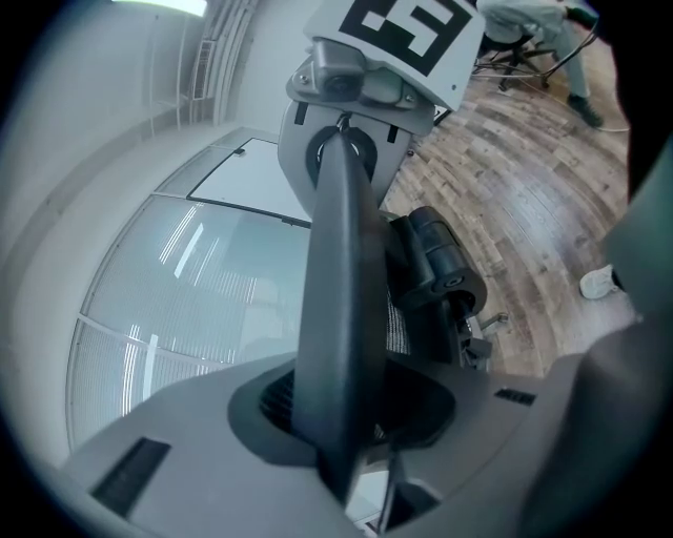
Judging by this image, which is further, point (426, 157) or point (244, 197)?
point (426, 157)

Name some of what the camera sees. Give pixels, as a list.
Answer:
- black armrest (442, 268)

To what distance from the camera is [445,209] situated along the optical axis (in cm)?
103.8

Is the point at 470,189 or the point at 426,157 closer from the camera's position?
the point at 470,189

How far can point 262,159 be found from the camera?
1.025m

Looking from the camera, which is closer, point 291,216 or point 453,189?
point 291,216

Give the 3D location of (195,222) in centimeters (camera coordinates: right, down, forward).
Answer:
(-94.3, -32.9, 83.3)

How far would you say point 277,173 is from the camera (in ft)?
3.265

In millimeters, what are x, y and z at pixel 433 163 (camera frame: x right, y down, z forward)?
(902, -993, 1152)

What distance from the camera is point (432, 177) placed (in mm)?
1162

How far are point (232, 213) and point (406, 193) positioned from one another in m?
1.587

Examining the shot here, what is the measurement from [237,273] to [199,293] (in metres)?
0.240

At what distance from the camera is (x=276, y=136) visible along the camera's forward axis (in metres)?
1.996

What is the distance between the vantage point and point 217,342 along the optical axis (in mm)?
640

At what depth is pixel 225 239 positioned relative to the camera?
0.888m

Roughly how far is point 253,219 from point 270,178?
30.8 cm

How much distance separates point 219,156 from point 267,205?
137.3 centimetres

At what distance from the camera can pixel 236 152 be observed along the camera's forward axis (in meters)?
0.939
